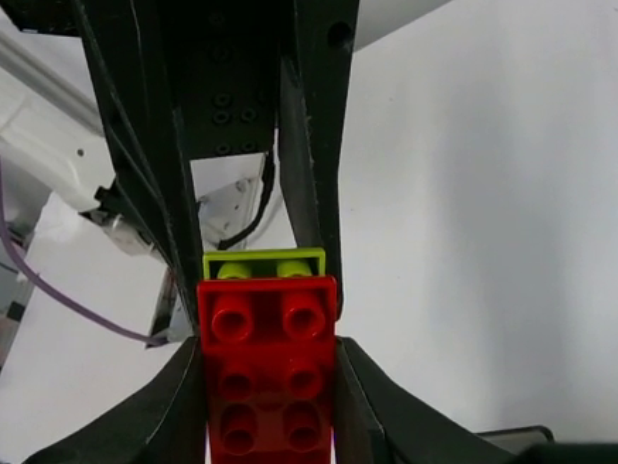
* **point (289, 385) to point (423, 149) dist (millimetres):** 421
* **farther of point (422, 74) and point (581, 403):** point (422, 74)
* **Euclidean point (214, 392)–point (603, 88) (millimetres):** 414
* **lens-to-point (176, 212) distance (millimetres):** 151
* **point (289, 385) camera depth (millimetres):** 128
